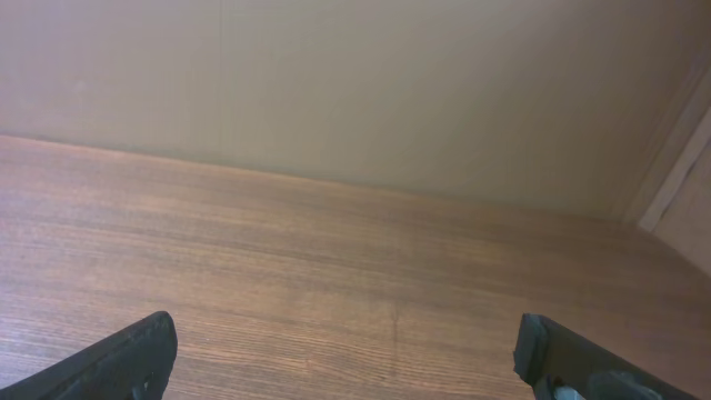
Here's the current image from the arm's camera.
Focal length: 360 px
The point at column 76, row 190 has a depth from the camera of 48.3cm.
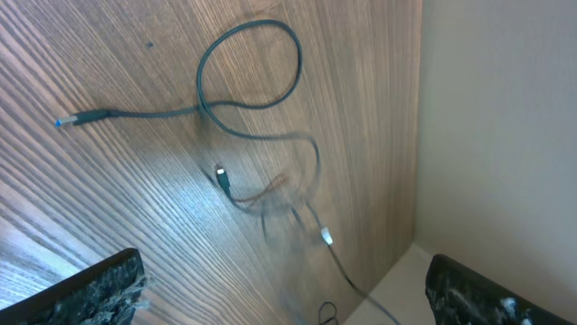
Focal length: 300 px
The point at column 205, row 73 has a depth from the camera of 31.5cm.
